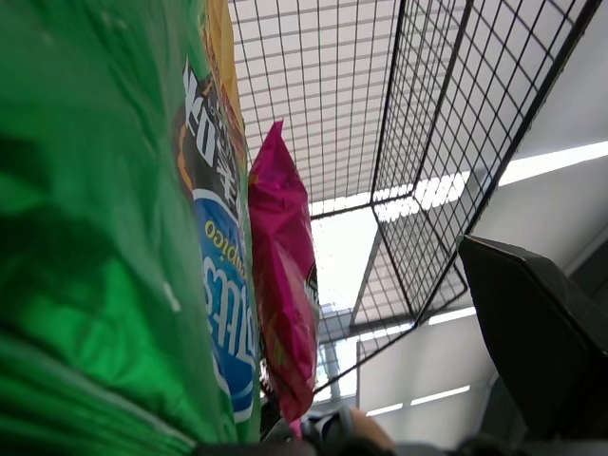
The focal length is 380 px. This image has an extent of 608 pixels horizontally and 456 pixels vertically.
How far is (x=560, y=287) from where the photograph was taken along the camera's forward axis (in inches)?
2.80

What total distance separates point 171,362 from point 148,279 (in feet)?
0.057

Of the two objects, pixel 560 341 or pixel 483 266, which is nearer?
pixel 560 341

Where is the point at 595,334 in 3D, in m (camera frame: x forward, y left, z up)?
(0.061, -0.048, -0.017)

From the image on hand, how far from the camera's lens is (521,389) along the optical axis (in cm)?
7.8

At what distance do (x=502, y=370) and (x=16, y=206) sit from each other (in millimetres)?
99

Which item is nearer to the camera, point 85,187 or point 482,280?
point 85,187

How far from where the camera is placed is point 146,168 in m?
0.061

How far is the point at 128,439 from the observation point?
63 mm

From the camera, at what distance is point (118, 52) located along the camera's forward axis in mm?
53

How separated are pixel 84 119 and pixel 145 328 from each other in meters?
0.037

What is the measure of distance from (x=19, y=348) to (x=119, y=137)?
0.109 ft

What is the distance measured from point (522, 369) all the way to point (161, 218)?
81mm

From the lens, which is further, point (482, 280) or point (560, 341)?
point (482, 280)

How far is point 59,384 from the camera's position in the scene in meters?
0.055

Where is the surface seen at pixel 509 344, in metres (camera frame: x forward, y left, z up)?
(0.082, -0.046, -0.026)

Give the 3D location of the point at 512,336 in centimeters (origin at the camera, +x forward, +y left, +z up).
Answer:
(8.1, -4.6, -2.4)

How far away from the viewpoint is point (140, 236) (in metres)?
0.068

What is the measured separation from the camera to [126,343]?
65mm

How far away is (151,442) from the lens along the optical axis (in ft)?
0.216
